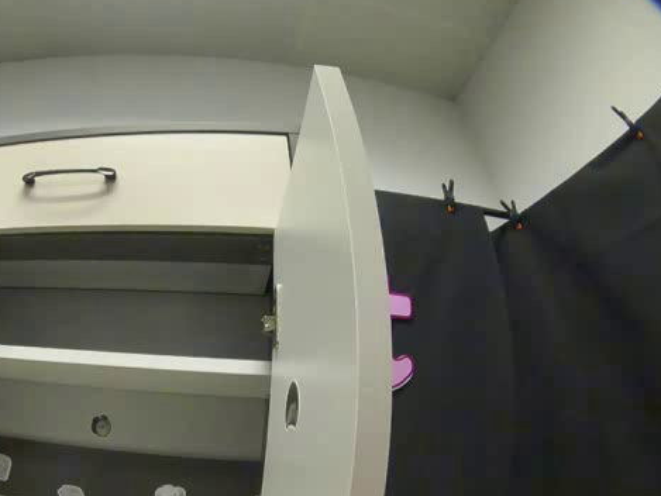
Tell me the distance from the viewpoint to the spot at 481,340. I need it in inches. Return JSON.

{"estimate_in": 39.5}

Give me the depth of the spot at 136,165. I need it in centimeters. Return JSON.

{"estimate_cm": 47.6}

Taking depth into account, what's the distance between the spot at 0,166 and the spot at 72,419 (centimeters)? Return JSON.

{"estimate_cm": 43.5}

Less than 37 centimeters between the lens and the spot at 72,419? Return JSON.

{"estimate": false}

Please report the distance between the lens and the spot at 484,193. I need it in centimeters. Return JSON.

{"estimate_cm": 203.9}

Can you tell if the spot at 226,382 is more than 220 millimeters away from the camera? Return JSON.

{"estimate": true}

